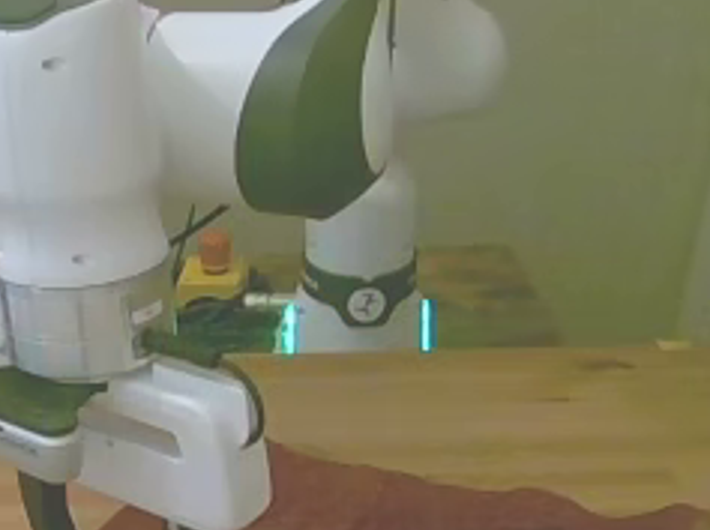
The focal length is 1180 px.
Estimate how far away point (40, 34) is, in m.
0.49
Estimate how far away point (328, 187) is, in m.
0.56
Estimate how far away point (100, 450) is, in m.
0.60
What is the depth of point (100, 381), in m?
0.58
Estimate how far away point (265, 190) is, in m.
0.57
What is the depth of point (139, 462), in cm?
58.6
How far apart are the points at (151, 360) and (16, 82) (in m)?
0.14
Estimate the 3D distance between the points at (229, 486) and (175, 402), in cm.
4.7
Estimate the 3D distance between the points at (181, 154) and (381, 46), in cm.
10.8
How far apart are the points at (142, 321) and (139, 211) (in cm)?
5.2
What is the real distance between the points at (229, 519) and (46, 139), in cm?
19.4
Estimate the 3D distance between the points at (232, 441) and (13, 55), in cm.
19.6
